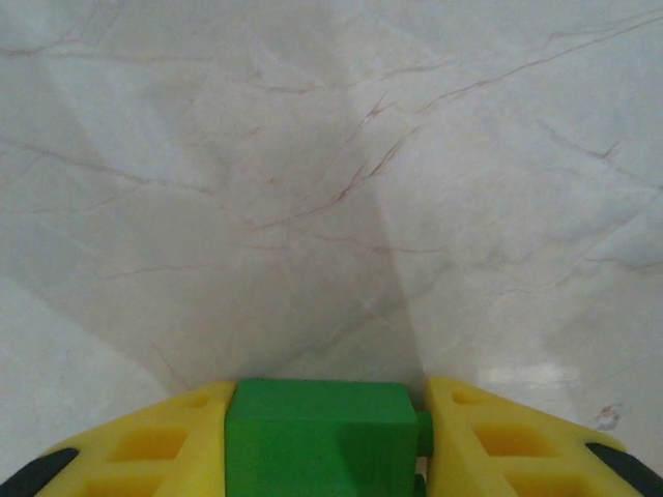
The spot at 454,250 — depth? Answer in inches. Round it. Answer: 3 in.
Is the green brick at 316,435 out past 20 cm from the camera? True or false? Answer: false
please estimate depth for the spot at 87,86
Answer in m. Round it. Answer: Its depth is about 0.08 m.
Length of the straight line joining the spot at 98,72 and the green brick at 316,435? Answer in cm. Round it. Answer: The distance is about 9 cm.
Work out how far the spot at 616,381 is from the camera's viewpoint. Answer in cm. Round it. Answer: Its depth is about 9 cm.
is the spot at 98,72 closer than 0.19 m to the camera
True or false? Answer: true
